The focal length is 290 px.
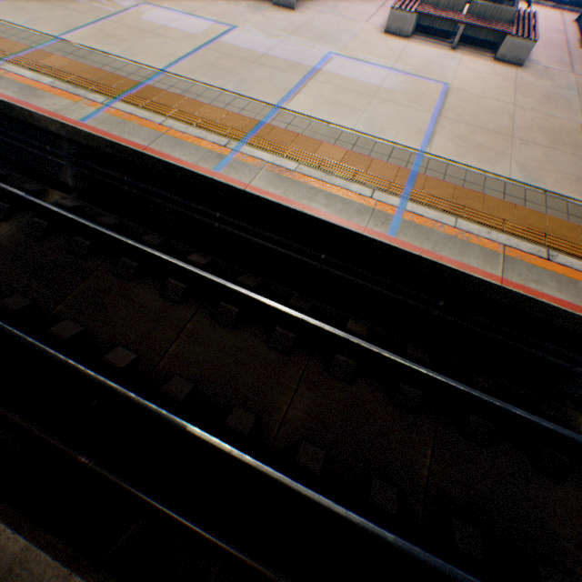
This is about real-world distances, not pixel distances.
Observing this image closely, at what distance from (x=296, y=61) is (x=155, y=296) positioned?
22.0ft

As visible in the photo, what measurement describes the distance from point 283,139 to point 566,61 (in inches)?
376

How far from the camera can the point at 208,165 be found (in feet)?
16.2

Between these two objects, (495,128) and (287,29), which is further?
(287,29)

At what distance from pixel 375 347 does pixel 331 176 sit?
9.61 ft

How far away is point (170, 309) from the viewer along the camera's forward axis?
4.82 metres

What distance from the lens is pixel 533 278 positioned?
4117 mm

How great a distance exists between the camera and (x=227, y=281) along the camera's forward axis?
15.6 feet

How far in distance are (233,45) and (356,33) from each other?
12.3 ft

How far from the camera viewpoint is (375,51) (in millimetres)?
7918

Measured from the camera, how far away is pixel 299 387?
4297mm

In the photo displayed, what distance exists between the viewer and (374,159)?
532 centimetres

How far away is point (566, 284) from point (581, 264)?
1.81 ft

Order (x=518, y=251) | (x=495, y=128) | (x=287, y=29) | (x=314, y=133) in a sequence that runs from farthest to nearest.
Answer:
(x=287, y=29)
(x=495, y=128)
(x=314, y=133)
(x=518, y=251)

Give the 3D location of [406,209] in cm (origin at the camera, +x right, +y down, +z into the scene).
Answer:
(186, -131, 468)

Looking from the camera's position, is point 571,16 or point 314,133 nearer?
point 314,133

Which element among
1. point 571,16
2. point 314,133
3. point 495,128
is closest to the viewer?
point 314,133

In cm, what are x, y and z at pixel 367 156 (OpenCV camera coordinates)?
(141, -247, 536)

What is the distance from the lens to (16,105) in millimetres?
5480

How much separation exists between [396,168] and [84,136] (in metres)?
5.74

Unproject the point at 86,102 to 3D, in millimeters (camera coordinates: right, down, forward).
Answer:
(-3996, -3693, 5695)

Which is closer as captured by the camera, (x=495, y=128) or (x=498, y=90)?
(x=495, y=128)

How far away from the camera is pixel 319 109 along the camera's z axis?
6.09 meters
